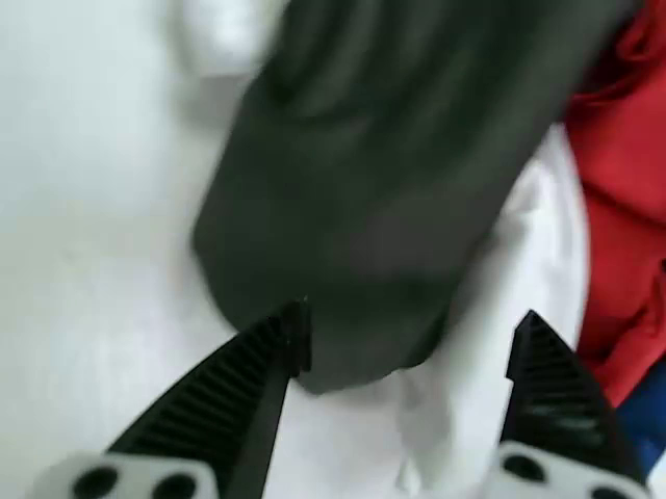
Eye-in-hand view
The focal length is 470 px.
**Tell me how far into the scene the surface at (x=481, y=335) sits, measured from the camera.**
Depth: 0.213m.

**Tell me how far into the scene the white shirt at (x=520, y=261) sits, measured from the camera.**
Depth: 0.213m.

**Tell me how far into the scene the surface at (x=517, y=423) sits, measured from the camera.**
Depth: 0.088m.

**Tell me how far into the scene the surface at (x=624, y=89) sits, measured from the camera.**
Depth: 0.215m.

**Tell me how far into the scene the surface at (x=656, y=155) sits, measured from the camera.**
Depth: 0.213m.

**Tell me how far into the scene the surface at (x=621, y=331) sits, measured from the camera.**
Depth: 0.221m.

